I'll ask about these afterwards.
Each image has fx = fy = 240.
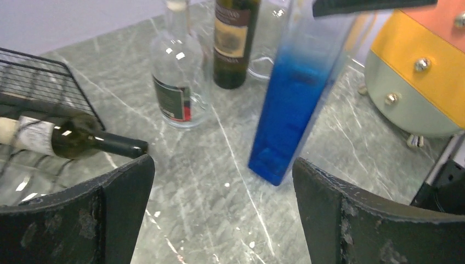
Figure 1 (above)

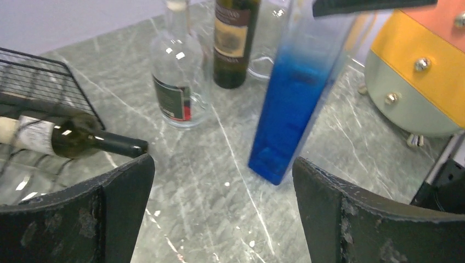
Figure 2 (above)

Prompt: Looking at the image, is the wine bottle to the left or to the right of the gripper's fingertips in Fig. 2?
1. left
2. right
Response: 1.

